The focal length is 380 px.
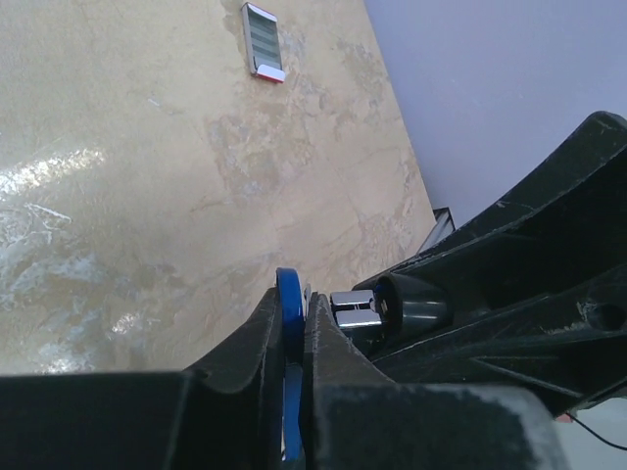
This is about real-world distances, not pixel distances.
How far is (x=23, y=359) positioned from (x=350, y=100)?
44.7cm

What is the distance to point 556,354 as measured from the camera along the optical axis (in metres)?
0.14

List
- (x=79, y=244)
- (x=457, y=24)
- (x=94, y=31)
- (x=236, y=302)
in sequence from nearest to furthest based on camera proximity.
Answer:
(x=79, y=244) → (x=94, y=31) → (x=236, y=302) → (x=457, y=24)

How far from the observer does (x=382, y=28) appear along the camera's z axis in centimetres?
60.7

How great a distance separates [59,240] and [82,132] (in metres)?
0.07

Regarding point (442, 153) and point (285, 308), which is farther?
point (442, 153)

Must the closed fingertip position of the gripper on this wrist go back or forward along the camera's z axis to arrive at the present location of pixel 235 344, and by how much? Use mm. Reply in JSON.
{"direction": "back", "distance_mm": 56}

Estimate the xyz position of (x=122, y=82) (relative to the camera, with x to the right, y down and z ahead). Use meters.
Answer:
(-0.145, -0.115, 0.279)

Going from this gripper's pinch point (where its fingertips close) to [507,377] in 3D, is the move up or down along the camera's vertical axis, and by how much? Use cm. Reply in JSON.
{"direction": "down", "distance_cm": 2.5}

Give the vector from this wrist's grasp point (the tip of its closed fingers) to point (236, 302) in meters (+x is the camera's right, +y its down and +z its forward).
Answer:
(-0.065, 0.032, 0.188)

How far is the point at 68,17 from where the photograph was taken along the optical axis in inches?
10.04

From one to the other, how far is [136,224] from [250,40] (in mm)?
219

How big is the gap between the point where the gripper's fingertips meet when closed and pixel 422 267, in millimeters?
51

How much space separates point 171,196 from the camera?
300mm

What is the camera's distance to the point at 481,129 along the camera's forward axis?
0.61m

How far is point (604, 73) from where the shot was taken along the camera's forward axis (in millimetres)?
494

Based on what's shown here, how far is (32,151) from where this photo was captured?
23.2 centimetres

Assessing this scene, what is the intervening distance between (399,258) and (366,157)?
157 mm

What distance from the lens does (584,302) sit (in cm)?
11.9

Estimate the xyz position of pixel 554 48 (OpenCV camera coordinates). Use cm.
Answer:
(31.7, -25.5, 50.8)

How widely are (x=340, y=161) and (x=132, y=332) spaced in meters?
0.31

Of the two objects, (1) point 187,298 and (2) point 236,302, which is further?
(2) point 236,302

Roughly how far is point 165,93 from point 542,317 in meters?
0.30

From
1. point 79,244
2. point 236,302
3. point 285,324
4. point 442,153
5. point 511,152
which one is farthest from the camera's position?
point 442,153

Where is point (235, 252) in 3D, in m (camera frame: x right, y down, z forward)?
(-0.075, 0.013, 0.342)

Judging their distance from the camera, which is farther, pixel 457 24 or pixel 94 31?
pixel 457 24

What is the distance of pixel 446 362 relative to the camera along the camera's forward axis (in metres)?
0.13
